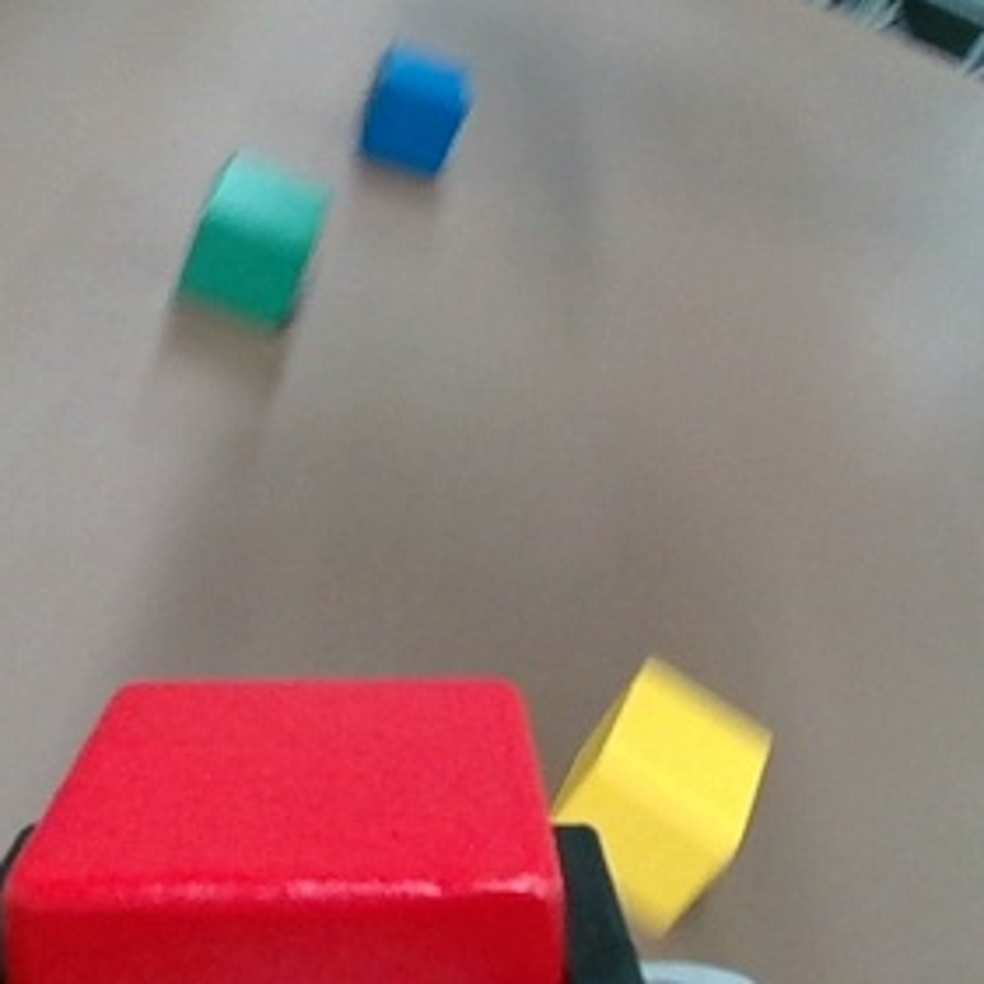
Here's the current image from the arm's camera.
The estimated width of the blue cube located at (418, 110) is 5.6cm.
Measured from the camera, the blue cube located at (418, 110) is 77.0cm away.
